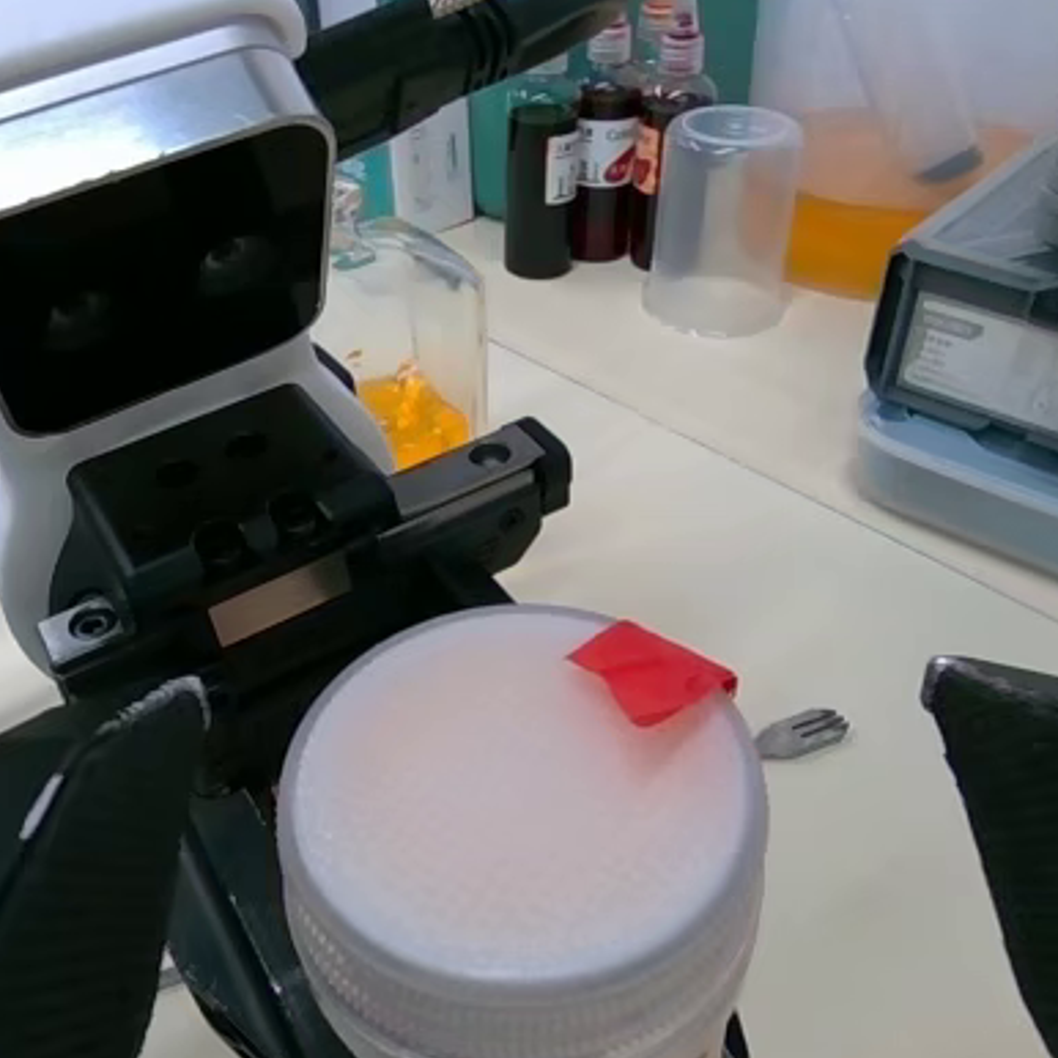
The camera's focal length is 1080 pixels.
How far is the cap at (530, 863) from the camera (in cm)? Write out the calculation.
Actual size ≈ 3.8 cm
Endpoints: (283, 863), (760, 863)
Size in the image = 760 - 283 = 477 px
Distance from the camera = focal length · actual size / size in the image = 1080 · 3.8 / 477 = 8.6 cm
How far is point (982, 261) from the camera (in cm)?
37.5
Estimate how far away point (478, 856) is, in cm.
8.4
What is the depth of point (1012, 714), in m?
0.087
